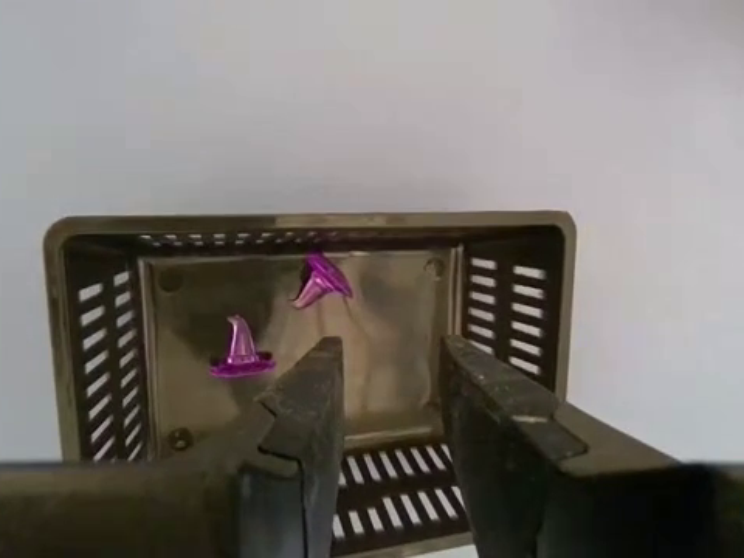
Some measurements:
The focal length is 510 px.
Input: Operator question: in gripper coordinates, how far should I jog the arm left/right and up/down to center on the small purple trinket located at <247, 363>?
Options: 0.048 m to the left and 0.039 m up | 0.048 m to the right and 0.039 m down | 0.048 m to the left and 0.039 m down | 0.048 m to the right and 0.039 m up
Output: 0.048 m to the left and 0.039 m down
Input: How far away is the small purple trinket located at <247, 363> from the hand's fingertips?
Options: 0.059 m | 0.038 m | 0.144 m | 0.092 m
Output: 0.092 m
